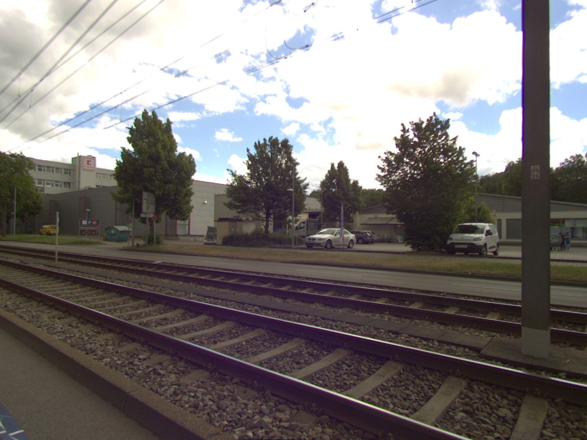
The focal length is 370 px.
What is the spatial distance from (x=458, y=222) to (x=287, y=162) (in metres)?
13.7

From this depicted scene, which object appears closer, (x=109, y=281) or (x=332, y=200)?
(x=109, y=281)

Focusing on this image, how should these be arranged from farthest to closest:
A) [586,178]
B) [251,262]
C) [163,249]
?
1. [586,178]
2. [163,249]
3. [251,262]

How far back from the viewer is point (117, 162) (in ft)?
100

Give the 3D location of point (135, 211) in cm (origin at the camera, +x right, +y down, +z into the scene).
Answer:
(-1463, -81, 3333)

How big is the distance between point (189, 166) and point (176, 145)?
258cm

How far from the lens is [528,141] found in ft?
14.1

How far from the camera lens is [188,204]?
33246mm

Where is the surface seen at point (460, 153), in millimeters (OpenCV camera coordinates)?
(9739, -3782, 21871)

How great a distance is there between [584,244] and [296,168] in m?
32.0

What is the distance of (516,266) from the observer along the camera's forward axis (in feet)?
48.0

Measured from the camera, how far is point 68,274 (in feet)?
36.1

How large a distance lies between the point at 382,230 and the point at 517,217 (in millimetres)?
14944

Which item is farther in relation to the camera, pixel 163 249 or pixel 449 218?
pixel 163 249

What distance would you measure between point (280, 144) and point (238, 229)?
878cm

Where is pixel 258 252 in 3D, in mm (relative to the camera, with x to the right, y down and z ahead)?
(-2274, 2017, 23372)

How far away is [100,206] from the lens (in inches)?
2751

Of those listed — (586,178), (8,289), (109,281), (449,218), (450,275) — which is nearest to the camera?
(8,289)

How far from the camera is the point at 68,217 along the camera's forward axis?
77740mm

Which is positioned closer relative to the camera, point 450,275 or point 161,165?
point 450,275

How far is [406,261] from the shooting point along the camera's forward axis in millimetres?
16774

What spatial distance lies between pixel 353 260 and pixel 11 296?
1362cm

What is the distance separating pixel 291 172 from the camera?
96.9ft
